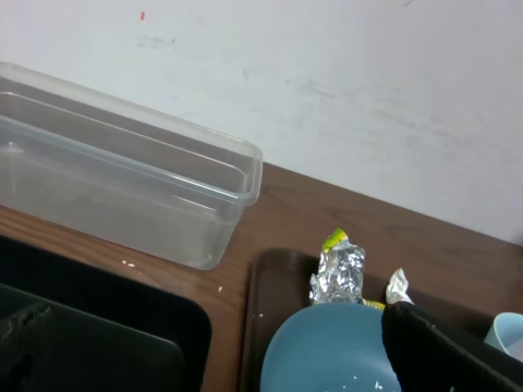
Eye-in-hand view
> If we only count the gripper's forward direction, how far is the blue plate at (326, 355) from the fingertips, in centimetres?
around 12.9 centimetres
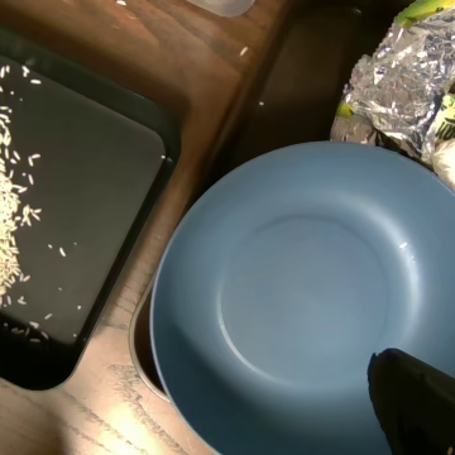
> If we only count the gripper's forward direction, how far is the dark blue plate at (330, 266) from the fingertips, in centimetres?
around 16.7 centimetres
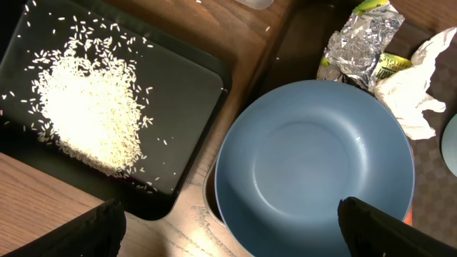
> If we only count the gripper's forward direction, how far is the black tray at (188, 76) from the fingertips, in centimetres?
around 20.2 centimetres
